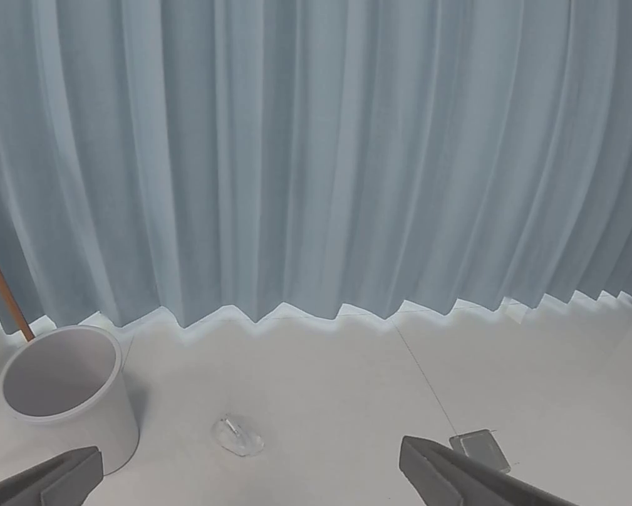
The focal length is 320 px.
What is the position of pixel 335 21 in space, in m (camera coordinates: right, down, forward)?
(0.055, -0.474, 0.608)

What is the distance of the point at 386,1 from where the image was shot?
0.599m

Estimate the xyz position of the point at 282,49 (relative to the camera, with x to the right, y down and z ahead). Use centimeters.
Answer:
(-5.3, -41.1, 60.8)

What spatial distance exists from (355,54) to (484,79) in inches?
12.48

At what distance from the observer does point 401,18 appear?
621 millimetres

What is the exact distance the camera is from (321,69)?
65.4cm

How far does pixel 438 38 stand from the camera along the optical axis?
649 mm

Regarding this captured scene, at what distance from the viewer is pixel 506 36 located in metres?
0.654

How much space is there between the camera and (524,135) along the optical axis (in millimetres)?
776

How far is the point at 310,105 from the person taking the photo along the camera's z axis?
2.261 feet

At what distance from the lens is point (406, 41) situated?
0.647 meters

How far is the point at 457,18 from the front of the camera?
63.1cm

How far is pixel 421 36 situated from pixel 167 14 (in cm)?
51.7

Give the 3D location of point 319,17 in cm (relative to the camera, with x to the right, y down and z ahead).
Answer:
(2.3, -48.0, 59.9)
